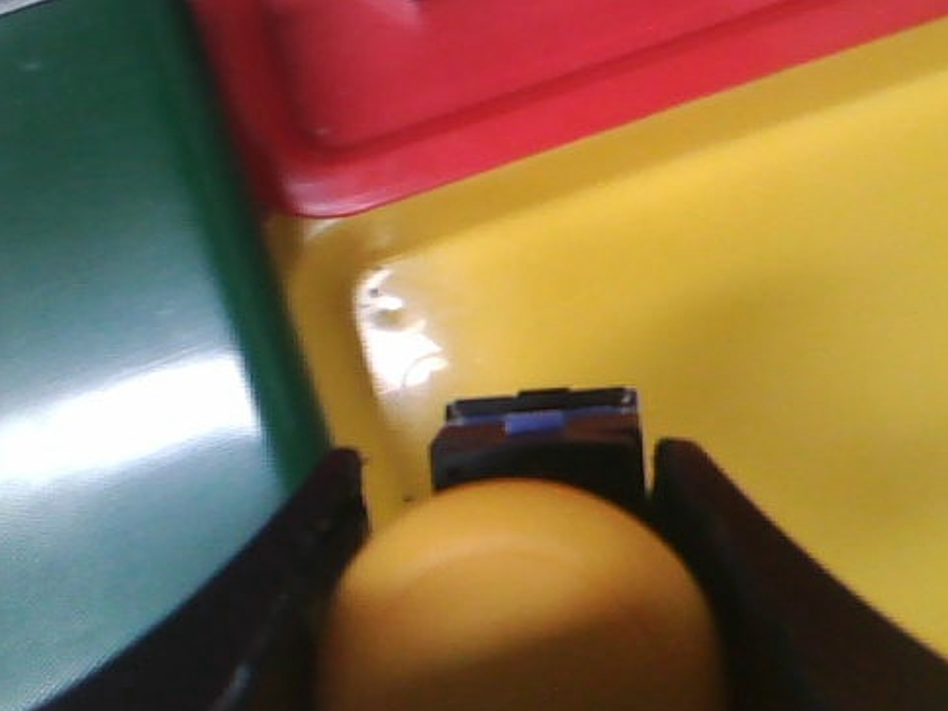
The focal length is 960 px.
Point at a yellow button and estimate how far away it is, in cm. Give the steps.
Position in the image: (518, 614)
Edge pixels: (330, 615), (710, 615)
Apparent size = 710 - 330 = 380 px
Actual size: about 3.4 cm
Distance from the camera = focal length * actual size / apparent size = 960 * 3.4 / 380 = 8.6 cm
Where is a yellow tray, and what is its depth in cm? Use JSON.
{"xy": [853, 265], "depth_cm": 28.7}
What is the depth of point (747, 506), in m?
0.097
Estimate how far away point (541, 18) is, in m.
0.289
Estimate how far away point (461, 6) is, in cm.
28.9
